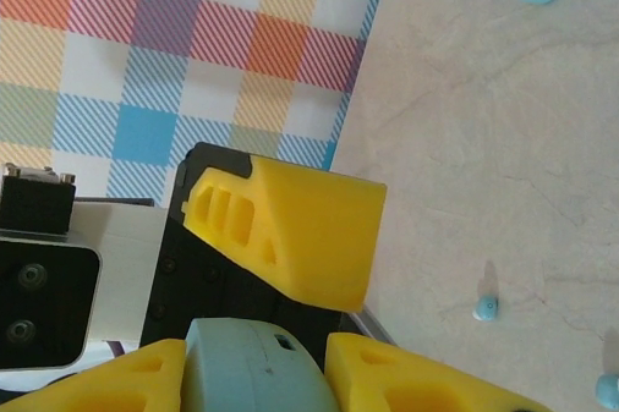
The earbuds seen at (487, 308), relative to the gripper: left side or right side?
right

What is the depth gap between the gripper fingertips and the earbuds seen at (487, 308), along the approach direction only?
265 mm

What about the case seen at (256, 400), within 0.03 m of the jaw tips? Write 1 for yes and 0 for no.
1

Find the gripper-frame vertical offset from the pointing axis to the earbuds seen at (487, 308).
down: 219 mm

